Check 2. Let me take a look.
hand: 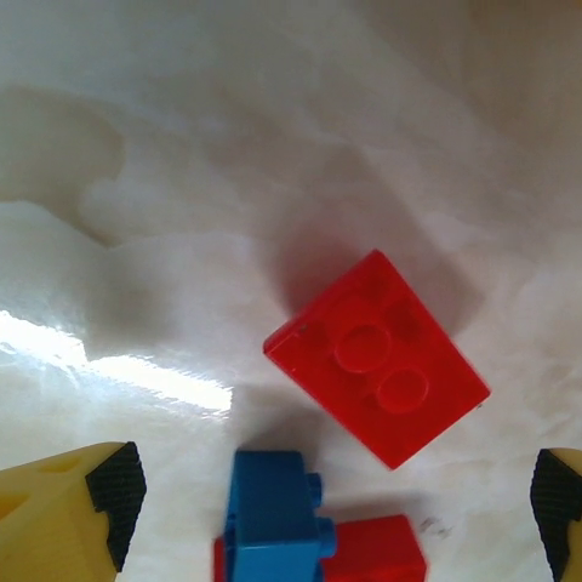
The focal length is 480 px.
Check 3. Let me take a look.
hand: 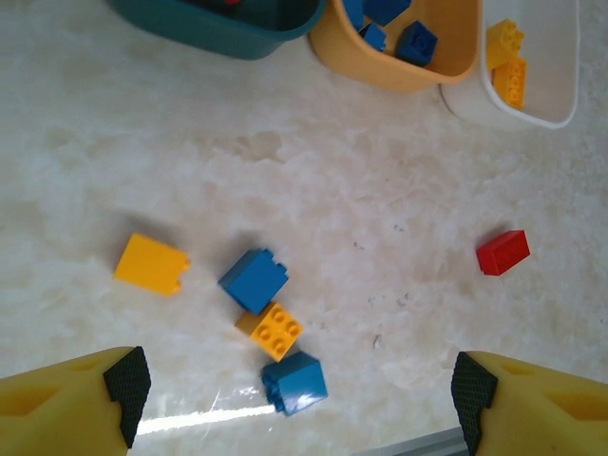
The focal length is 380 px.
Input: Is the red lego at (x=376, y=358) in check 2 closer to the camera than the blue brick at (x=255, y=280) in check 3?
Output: Yes
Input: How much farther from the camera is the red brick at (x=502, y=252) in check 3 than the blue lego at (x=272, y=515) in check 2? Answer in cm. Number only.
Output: 30.4
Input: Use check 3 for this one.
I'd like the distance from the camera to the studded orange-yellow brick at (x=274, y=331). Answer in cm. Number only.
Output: 27.5
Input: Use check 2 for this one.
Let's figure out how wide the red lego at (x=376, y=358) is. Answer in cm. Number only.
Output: 3.2
